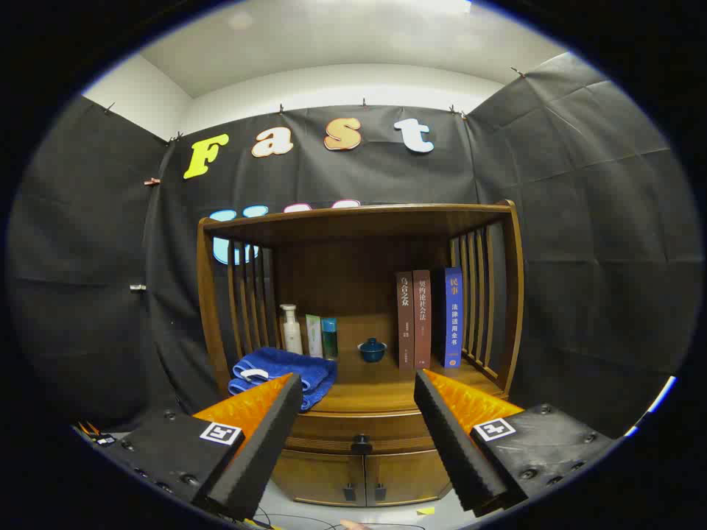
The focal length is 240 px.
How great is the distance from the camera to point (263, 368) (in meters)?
0.413

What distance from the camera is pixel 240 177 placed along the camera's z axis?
1.129m

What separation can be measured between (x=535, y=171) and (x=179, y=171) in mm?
1916

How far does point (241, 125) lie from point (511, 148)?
5.230ft

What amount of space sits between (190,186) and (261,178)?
45.4 cm

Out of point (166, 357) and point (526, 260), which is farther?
point (166, 357)

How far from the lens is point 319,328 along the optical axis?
59.5 cm

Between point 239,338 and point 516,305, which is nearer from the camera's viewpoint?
point 516,305

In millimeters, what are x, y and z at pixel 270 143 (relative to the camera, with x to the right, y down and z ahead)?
(-484, -821, 1182)

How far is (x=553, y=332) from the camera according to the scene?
2.143 feet

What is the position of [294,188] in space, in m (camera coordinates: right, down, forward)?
(-0.301, -0.450, 1.146)

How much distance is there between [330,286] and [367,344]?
0.745 ft

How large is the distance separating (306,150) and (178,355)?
150.2cm

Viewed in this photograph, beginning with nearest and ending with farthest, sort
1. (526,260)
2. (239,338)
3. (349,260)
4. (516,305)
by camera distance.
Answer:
(516,305), (239,338), (349,260), (526,260)

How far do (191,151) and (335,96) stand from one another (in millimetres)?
1045

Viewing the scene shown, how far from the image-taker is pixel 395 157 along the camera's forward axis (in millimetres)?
1172

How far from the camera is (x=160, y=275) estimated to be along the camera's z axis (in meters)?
1.005

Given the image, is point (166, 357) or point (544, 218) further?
point (166, 357)

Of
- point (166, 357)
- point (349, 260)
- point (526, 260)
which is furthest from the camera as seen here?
point (166, 357)

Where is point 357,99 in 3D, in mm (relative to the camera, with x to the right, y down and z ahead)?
(20, -1299, 1260)

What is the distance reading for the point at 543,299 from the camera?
2.378 ft

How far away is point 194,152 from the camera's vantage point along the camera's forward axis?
1124 mm

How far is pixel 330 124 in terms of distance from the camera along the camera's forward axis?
1.212m
